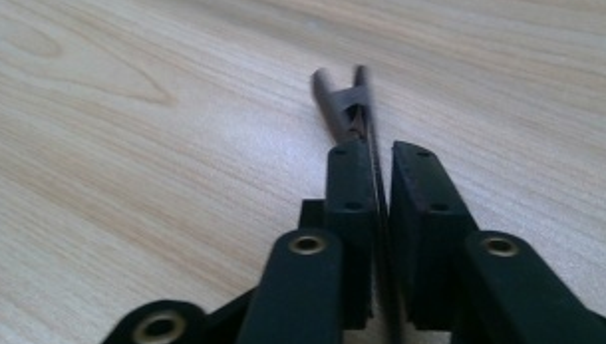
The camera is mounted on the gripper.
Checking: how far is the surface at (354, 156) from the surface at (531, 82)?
7.2 centimeters.
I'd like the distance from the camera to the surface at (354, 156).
9.3 centimeters.
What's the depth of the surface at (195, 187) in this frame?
12.3 centimeters.
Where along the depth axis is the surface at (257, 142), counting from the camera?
12.8 centimeters.
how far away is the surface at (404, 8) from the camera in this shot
14.8 centimeters.
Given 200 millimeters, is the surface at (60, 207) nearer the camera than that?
Yep.
